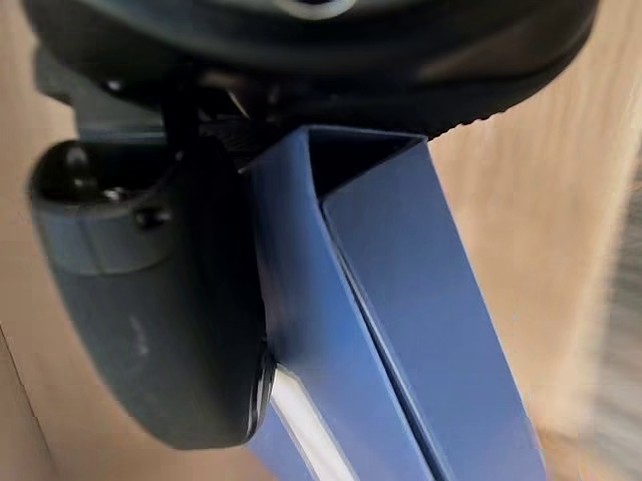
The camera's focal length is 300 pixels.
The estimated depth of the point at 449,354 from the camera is 72 millimetres.
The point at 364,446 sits 85 millimetres from the camera.
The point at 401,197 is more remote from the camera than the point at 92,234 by 25 millimetres.
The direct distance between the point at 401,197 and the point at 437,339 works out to 34 millimetres.
